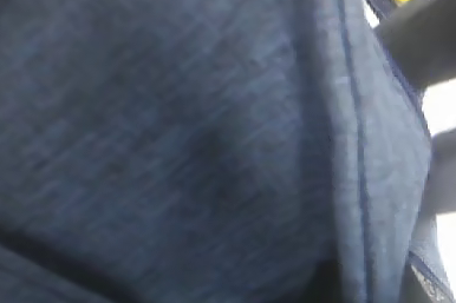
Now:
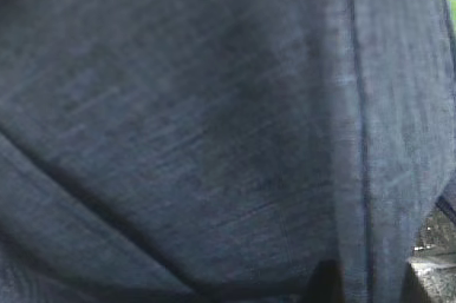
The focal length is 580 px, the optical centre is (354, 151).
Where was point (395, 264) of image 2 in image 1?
moved
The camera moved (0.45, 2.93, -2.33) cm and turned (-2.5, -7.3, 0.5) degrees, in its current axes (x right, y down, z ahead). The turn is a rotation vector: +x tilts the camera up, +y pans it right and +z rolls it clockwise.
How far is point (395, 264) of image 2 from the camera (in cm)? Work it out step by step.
Match in image 1: it moved, so can't triangulate
Estimated depth ≈ 9.7 cm
